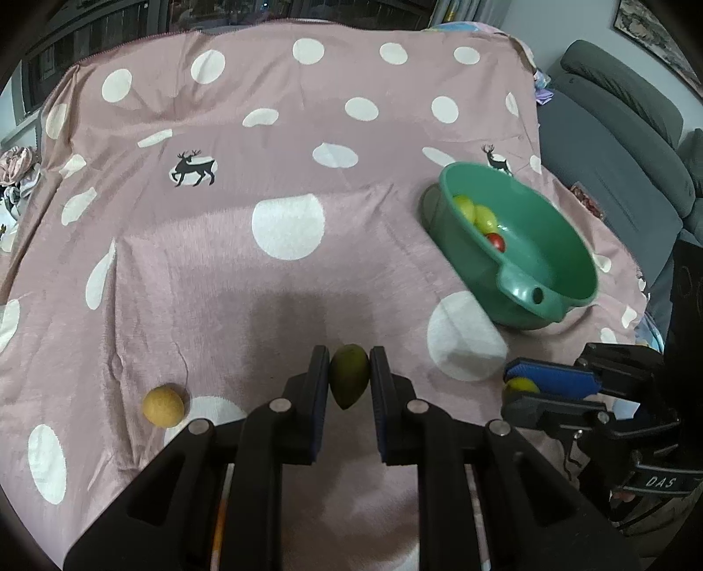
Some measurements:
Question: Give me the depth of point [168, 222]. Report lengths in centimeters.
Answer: 19.4 cm

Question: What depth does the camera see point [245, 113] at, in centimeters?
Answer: 40.1 cm

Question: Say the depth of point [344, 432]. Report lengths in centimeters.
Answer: 15.8 cm

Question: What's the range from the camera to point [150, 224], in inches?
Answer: 7.6 in

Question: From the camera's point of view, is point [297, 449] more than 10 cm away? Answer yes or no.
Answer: No

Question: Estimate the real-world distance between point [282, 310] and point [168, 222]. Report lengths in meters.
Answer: 0.134 m

